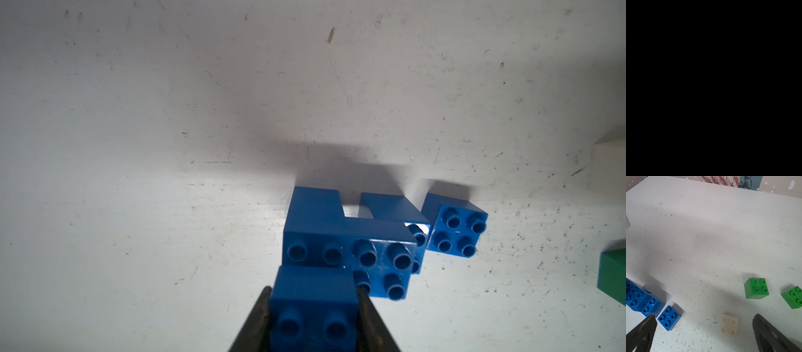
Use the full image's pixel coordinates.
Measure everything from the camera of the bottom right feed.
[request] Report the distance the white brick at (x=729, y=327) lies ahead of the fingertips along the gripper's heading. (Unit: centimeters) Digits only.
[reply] 5.1
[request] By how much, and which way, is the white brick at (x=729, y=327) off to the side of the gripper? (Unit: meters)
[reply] 0.044 right
